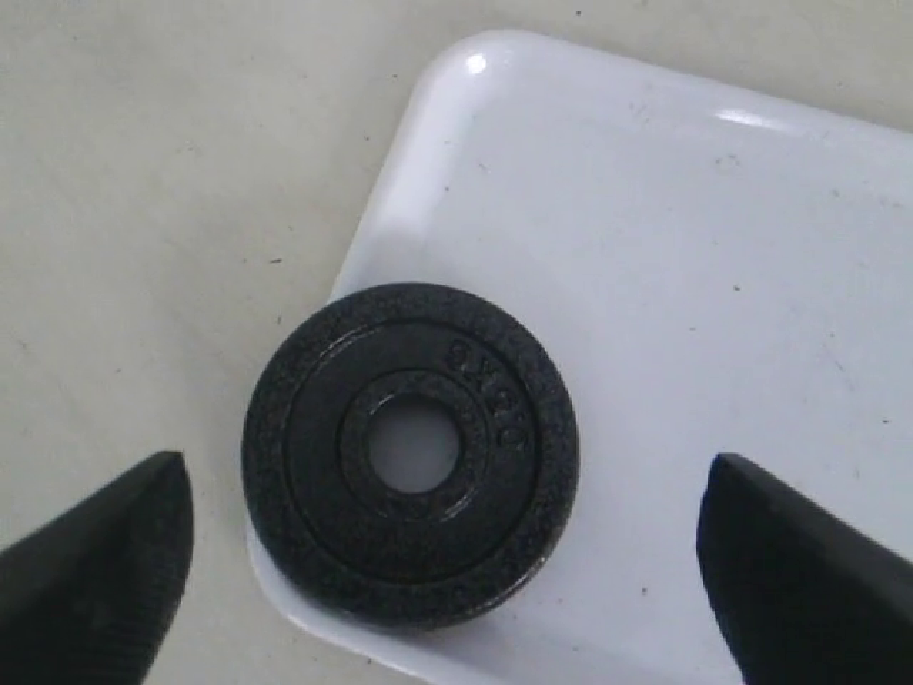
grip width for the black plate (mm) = 89
